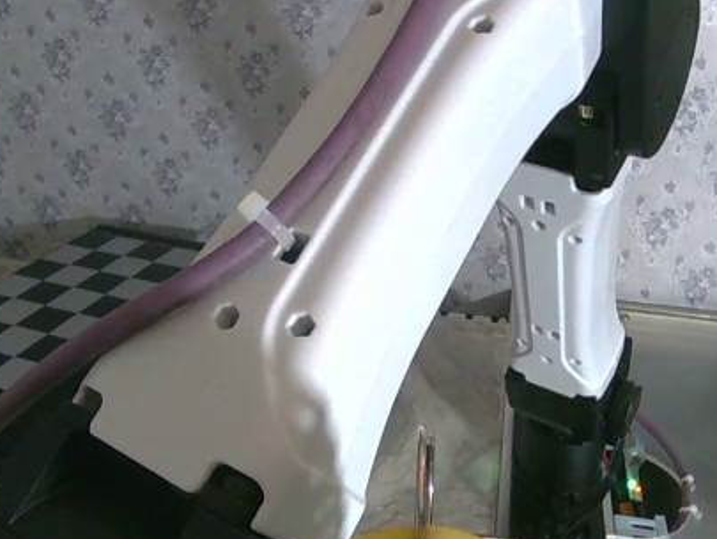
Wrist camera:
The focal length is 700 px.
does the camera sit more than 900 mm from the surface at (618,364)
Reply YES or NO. NO.
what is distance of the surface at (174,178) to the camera ~86.7 cm.
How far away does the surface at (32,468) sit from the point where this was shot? ~15.9 cm.
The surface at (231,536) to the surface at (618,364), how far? ~37.9 cm.
